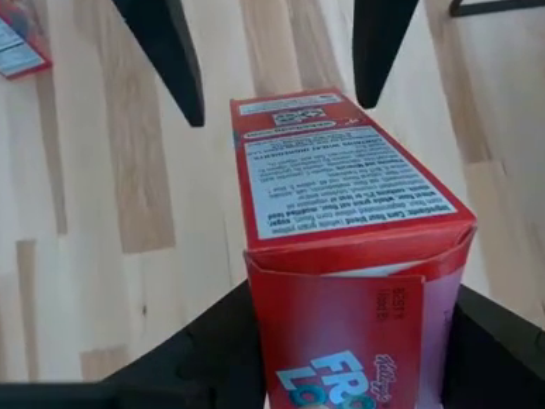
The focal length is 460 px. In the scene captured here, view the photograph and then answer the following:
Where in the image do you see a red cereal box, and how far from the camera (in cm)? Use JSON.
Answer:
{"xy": [347, 284], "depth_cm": 7.6}

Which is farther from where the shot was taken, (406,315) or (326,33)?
(326,33)

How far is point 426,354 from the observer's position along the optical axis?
0.269 feet

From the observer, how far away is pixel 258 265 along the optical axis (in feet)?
0.247

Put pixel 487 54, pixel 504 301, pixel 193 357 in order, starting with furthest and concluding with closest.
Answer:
pixel 487 54 > pixel 504 301 > pixel 193 357

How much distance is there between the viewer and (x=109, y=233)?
40.2 centimetres

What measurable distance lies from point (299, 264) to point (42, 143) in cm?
40.6

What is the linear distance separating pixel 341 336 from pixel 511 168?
0.392 m

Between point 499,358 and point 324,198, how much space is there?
40 mm

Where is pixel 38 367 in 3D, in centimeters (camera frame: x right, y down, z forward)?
(-19.2, 13.4, 38.2)

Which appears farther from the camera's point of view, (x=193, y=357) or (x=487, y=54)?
(x=487, y=54)

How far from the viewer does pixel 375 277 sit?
0.075 metres

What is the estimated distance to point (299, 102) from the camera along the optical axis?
0.150m

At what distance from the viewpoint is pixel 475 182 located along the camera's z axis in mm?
405

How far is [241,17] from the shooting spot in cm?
43.8

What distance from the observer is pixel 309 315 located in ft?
0.259

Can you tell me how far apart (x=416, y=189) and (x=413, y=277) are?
18mm

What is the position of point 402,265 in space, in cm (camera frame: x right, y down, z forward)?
(2.2, 1.0, 7.5)
